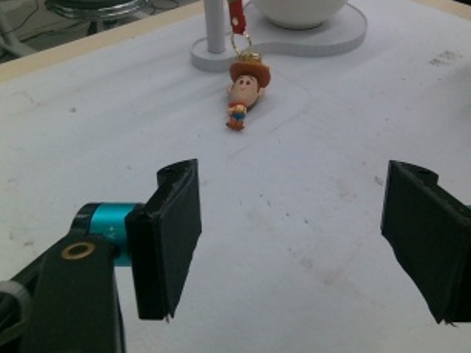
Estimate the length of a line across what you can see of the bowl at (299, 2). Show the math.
True size ≈ 10.3 cm
Opposite edges: (256, 6), (344, 6)
Apparent size = 344 − 256 = 88 px
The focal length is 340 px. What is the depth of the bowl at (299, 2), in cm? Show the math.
Distance from the camera = focal length × true size / apparent size = 340 × 10.3 / 88 = 39.8 cm
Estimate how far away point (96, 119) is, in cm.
30.4
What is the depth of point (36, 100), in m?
0.320
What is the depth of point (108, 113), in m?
0.310
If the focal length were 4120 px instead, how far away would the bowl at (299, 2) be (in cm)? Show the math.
Distance from the camera = focal length × true size / apparent size = 4120 × 10.3 / 88 = 482.2 cm
